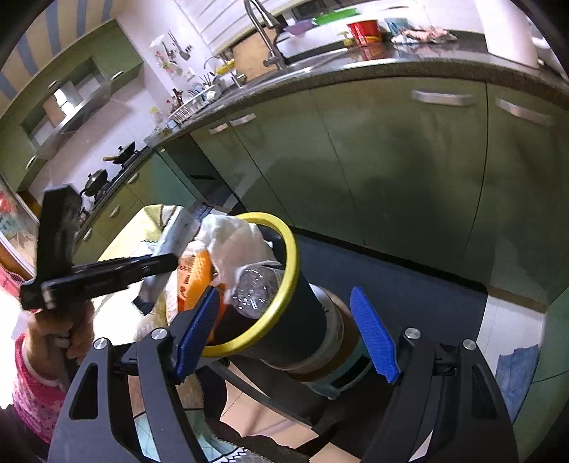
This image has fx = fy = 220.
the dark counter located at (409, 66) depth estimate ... 25.7 cm.
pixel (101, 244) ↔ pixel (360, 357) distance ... 201.0 cm.
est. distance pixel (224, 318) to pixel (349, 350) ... 36.4 cm.
